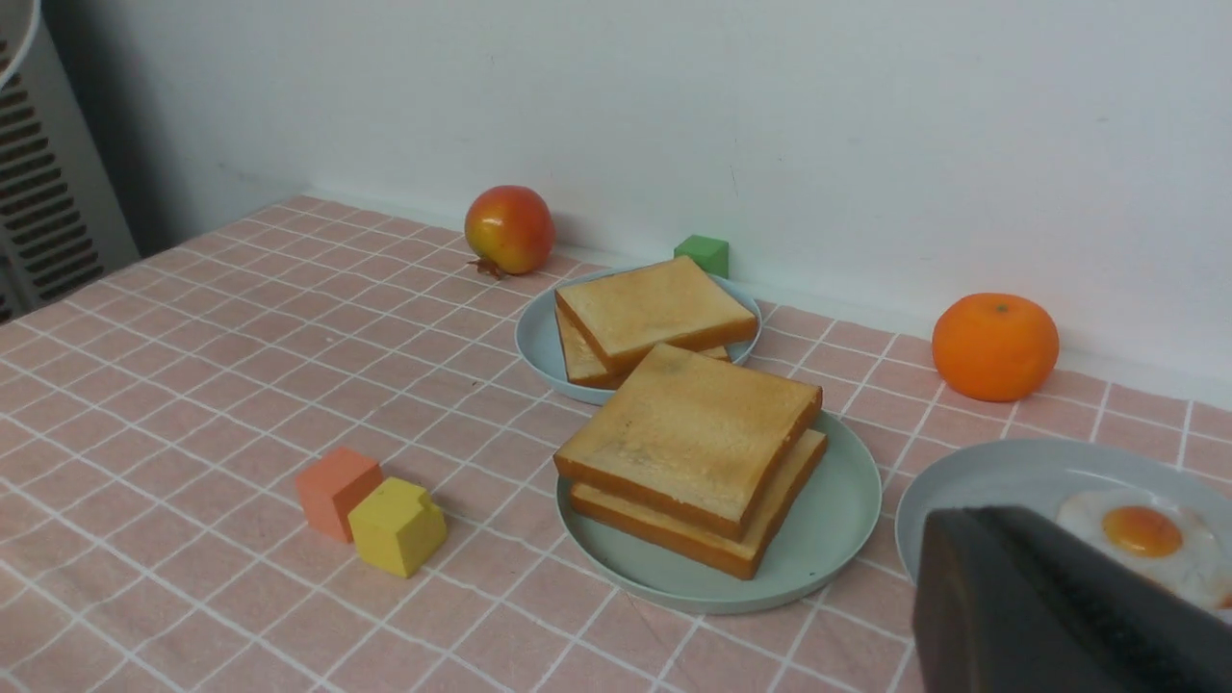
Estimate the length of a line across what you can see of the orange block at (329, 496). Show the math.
Physical size ~ 5.0 cm
Opposite edges: (314, 528), (353, 451)
Size in the image = sqrt((353 - 314)**2 + (528 - 451)**2) = 86 px
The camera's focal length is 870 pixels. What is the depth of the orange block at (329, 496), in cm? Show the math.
Depth = focal length * physical size / size in the image = 870 * 5.0 / 86 = 50.6 cm
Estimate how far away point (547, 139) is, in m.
0.79
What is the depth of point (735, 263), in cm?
75.0
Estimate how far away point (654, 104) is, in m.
0.71
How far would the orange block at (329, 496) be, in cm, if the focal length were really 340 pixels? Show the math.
Depth = focal length * physical size / size in the image = 340 * 5.0 / 86 = 19.8 cm
